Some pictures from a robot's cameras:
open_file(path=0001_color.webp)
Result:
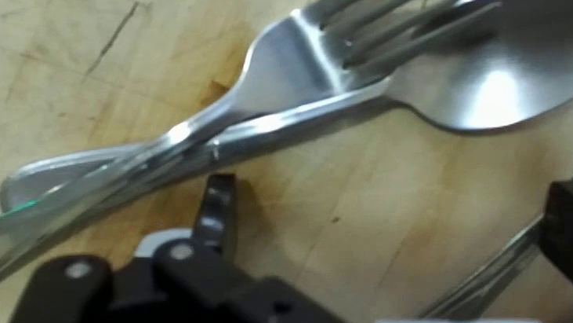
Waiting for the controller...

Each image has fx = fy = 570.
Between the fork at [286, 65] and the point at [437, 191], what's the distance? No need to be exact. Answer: In the real scene, the fork at [286, 65] and the point at [437, 191] are separated by 6 cm, point to point.
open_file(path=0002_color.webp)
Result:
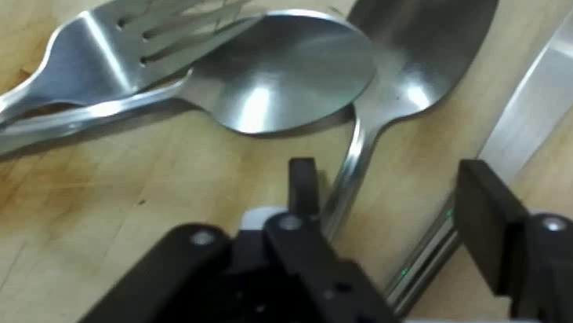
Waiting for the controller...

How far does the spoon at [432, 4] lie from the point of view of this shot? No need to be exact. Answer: The distance between the camera and the spoon at [432, 4] comes out to 17 cm.
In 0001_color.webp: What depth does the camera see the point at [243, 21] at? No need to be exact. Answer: The camera is separated from the point at [243, 21] by 15 cm.
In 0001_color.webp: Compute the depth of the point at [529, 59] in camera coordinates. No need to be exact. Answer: The distance between the lens and the point at [529, 59] is 15 cm.
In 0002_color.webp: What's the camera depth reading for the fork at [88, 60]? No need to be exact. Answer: Along the camera's viewing axis, the fork at [88, 60] is 16 cm out.
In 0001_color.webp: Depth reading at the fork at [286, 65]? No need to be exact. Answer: The fork at [286, 65] lies at roughly 15 cm from the camera.
